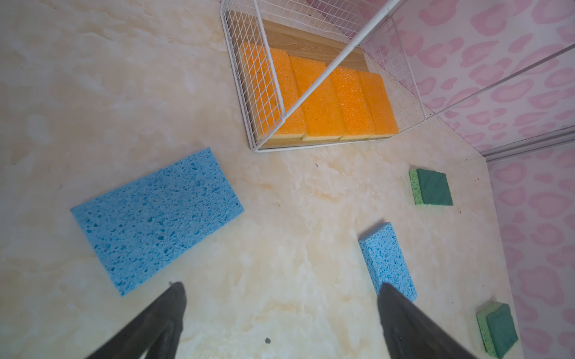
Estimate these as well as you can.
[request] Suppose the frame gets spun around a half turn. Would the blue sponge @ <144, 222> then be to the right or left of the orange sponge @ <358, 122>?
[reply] Right.
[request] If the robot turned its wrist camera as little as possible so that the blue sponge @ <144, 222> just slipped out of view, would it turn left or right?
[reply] Right.
